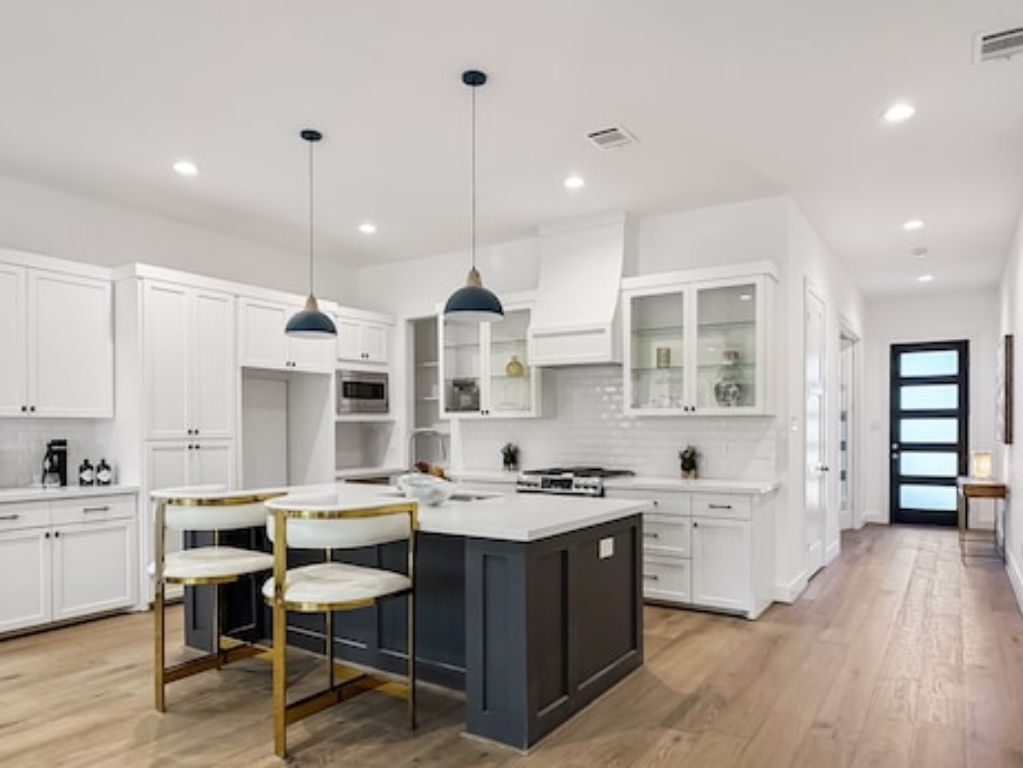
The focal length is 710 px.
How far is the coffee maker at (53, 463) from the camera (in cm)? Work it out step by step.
Edge pixels: (55, 439), (54, 486)
Physical size ≈ 31.7 cm
Size in pixels = √((55 − 54)² + (486 − 439)²) = 47 px
Depth = focal length × physical size / size in pixels = 710 × 31.7 / 47 = 478.9 cm
